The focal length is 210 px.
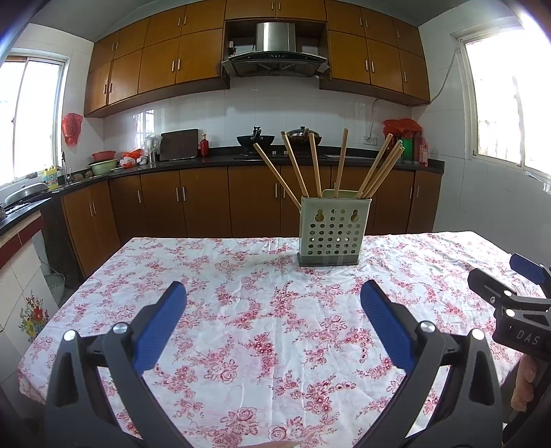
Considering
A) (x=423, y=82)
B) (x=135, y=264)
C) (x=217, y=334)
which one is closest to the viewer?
(x=217, y=334)

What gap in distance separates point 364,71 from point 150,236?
7.813ft

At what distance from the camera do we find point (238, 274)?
1.275 feet

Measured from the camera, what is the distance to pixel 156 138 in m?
1.776

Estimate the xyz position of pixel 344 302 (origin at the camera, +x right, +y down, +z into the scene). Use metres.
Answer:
(0.113, 0.124, 0.309)

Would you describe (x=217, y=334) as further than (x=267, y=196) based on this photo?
No

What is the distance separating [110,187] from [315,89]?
7.080 ft

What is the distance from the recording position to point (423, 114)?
160.9 centimetres

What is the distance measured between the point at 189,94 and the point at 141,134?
691 millimetres

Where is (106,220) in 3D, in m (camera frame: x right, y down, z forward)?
(-1.476, -0.036, 1.429)

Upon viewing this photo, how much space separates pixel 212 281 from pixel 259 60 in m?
1.683

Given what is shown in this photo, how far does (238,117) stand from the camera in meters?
1.843

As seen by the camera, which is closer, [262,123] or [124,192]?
[124,192]

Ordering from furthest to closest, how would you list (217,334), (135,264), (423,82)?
(423,82) > (135,264) > (217,334)

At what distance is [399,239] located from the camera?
20.86 inches

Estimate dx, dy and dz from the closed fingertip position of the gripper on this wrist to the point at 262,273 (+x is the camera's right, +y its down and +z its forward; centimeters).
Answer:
(-2.1, 5.8, 26.4)

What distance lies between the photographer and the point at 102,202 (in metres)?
1.374

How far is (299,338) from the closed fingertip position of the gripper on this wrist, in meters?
0.165

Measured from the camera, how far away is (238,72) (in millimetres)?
1548

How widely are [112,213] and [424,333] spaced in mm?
2128

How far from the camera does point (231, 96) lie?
1.765 metres

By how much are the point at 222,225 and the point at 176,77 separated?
136.5 centimetres

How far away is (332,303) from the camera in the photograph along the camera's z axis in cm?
30.9

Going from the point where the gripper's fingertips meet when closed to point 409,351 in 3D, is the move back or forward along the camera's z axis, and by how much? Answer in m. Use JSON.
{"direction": "back", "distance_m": 0.073}

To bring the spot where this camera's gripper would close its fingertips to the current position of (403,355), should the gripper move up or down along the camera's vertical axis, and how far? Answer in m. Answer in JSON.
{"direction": "down", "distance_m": 0.017}

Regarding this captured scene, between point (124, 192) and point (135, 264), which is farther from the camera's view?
point (124, 192)

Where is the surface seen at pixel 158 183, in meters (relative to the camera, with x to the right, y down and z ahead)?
(-0.911, -0.324, 1.464)
